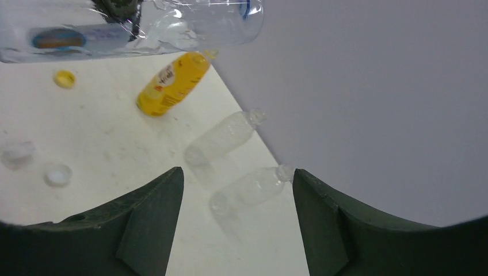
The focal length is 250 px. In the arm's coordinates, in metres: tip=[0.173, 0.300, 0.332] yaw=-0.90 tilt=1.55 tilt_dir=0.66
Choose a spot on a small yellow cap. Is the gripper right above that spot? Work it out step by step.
Small yellow cap: at (65, 79)
Where the gripper would land: (75, 262)
Offset right in the image ≈ -0.127 m
Offset up in the image ≈ 0.279 m
Image right, in the arm's axes = (cos(yaw), sin(yaw)) = (cos(-0.90), sin(-0.90)) = (0.622, -0.783)
Image up, in the arm's axes = (-sin(yaw), cos(yaw)) = (0.783, 0.622)
Move = offset right × image right + offset up × image up = -0.127 × (0.622, -0.783) + 0.279 × (0.783, 0.622) = (0.139, 0.273) m
Target = tip + move = (0.173, 0.300) + (0.139, 0.273) = (0.312, 0.573) m
Length of the move = √(0.139² + 0.273²) = 0.306 m
Lined up (within 0.02 m)? 0.306 ≥ 0.02, so no
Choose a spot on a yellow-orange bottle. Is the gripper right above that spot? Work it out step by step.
Yellow-orange bottle: at (171, 84)
Where the gripper would land: (75, 262)
Offset right in the image ≈ 0.026 m
Offset up in the image ≈ 0.300 m
Image right, in the arm's axes = (cos(yaw), sin(yaw)) = (cos(-0.90), sin(-0.90)) = (0.622, -0.783)
Image up, in the arm's axes = (-sin(yaw), cos(yaw)) = (0.783, 0.622)
Move = offset right × image right + offset up × image up = 0.026 × (0.622, -0.783) + 0.300 × (0.783, 0.622) = (0.251, 0.166) m
Target = tip + move = (0.173, 0.300) + (0.251, 0.166) = (0.424, 0.466) m
Length of the move = √(0.251² + 0.166²) = 0.301 m
Lined up (within 0.02 m)? 0.301 ≥ 0.02, so no
